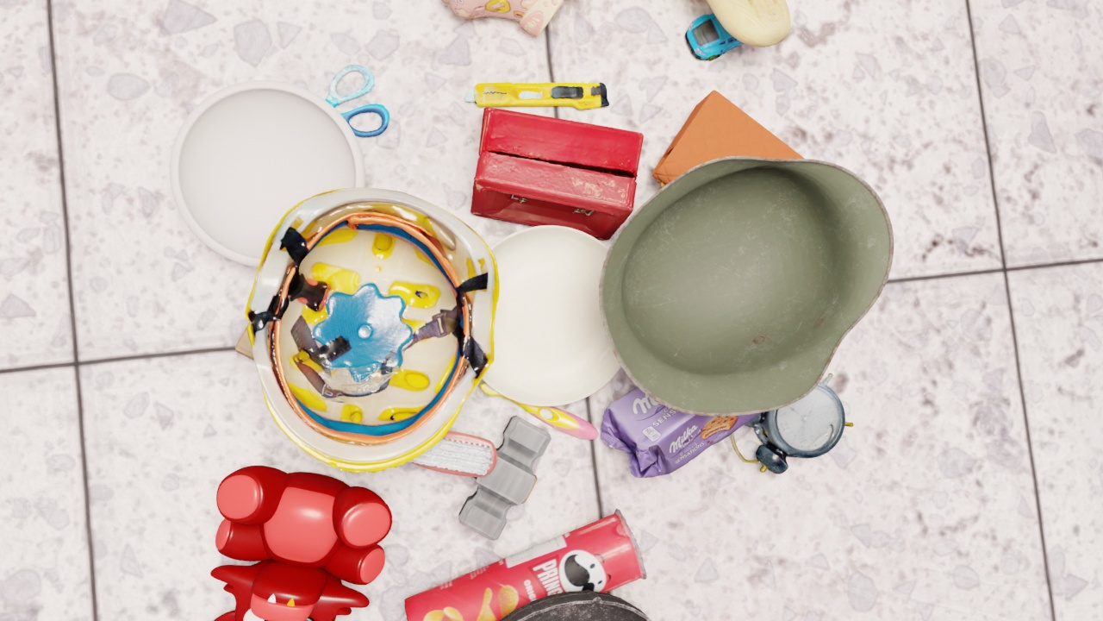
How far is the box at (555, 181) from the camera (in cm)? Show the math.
Opposite edges: (477, 162), (635, 189)
Real size ≈ 15.9 cm
Apparent size = √((635 − 477)² + (189 − 162)²) = 160 px
Focal length ≈ 790 px
Depth = focal length × real size ÷ apparent size = 790 × 15.9 ÷ 160 = 78.5 cm
